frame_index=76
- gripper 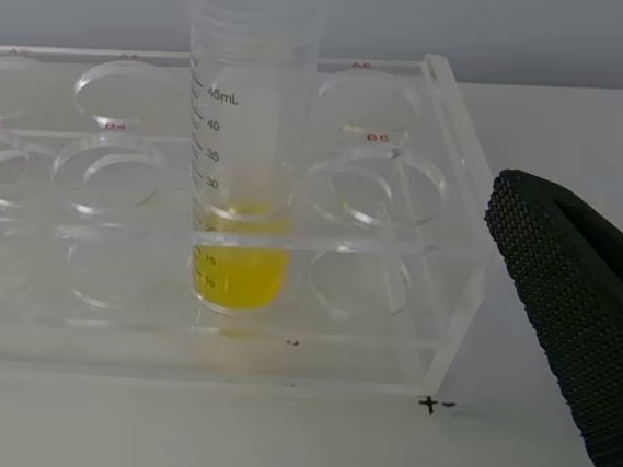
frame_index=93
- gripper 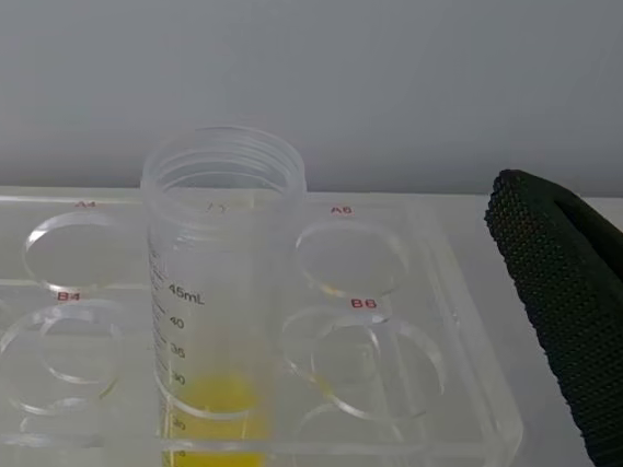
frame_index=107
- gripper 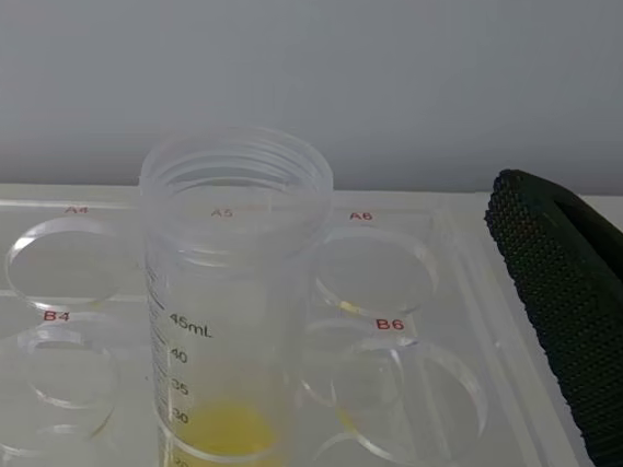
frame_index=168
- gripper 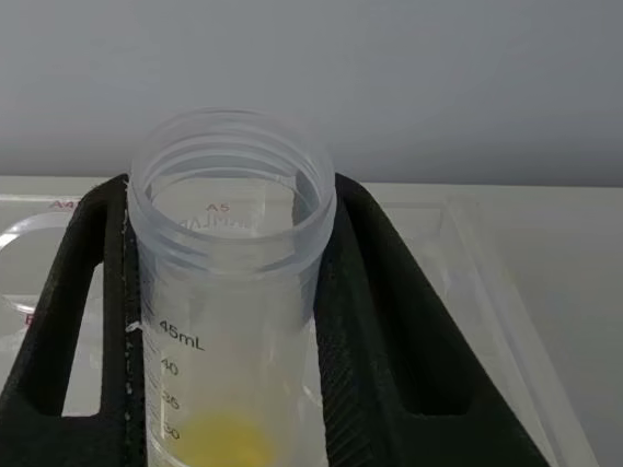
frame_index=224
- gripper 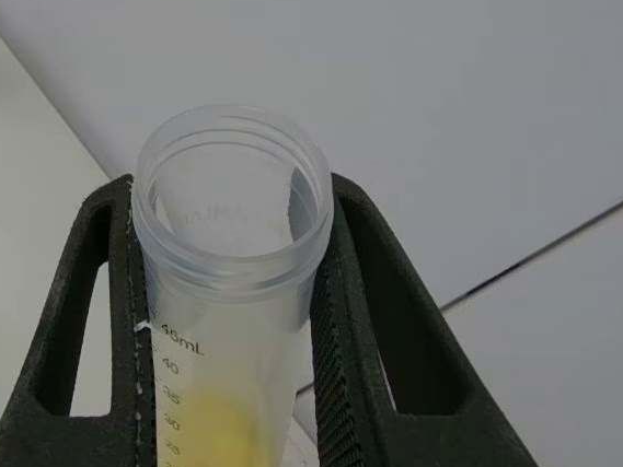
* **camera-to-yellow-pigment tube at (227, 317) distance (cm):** 10.9
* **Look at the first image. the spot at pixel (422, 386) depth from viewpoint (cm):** 22.8
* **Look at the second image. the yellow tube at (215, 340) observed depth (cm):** 14.1
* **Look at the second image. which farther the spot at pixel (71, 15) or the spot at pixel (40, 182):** spot at pixel (40, 182)
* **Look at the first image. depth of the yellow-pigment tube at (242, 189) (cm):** 17.4
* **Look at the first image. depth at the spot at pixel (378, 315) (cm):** 24.3
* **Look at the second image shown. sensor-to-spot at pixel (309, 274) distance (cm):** 19.5
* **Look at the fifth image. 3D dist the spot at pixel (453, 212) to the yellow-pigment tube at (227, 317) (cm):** 34.5
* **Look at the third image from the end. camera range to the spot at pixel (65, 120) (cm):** 28.8
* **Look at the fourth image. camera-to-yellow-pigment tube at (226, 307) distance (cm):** 12.1
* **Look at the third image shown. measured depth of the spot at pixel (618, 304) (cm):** 9.8
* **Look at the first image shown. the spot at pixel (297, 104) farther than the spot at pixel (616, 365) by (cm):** 6.8
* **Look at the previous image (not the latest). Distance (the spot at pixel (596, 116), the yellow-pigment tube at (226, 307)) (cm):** 24.9
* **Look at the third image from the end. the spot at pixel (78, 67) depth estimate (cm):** 27.4
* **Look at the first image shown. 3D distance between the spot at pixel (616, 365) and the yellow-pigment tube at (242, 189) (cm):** 9.7
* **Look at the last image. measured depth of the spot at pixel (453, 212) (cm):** 44.1
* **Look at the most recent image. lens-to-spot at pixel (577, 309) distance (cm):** 43.2
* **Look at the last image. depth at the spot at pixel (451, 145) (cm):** 42.7
